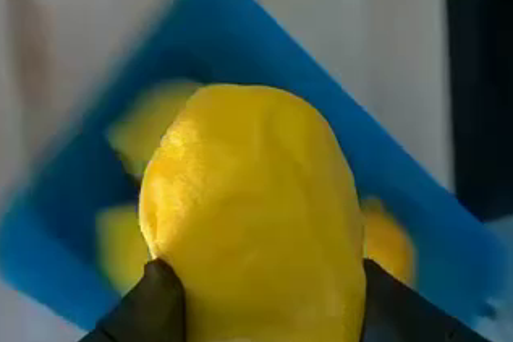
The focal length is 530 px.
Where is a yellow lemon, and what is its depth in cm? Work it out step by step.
Pixel: (253, 252)
Edges: (178, 276), (364, 229)
Span in pixels = √((364 - 178)² + (276 - 229)²) = 192 px
Actual span ≈ 3.3 cm
Distance = focal length × actual span / span in pixels = 530 × 3.3 / 192 = 9.1 cm
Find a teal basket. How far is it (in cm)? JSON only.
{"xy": [60, 234], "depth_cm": 18.3}
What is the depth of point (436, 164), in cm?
30.2
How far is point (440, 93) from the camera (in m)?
0.30
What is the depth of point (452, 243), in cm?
24.4
